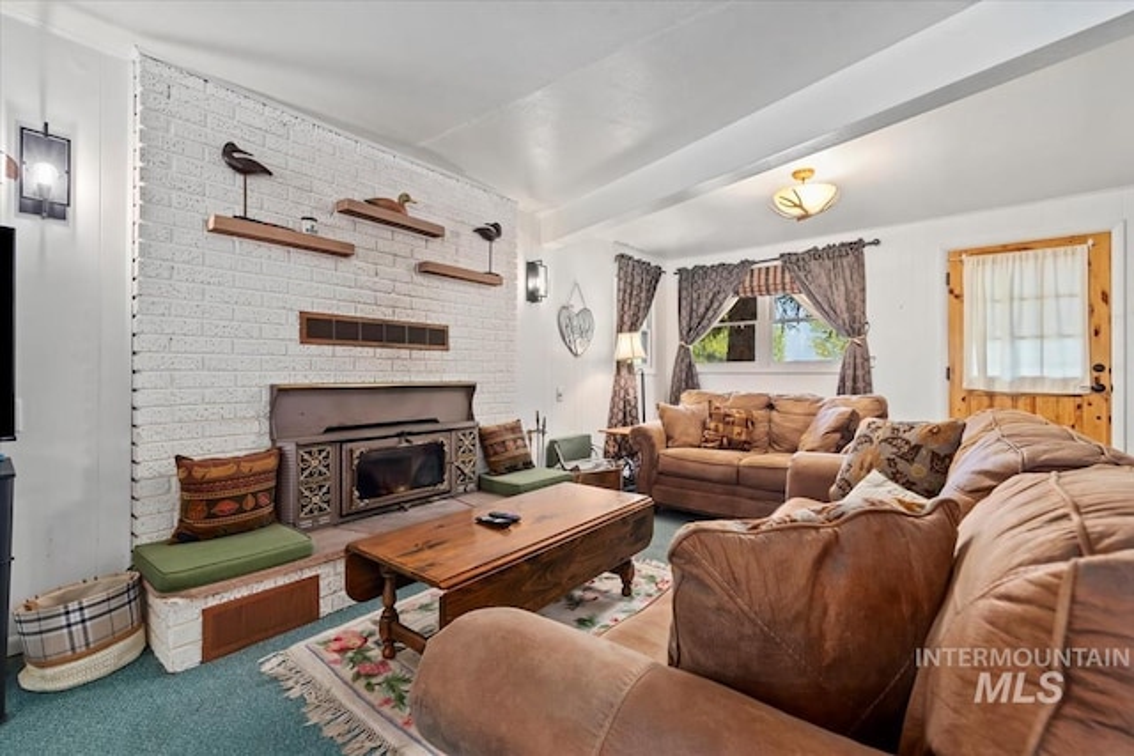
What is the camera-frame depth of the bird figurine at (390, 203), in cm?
318.7
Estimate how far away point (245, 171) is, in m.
2.555
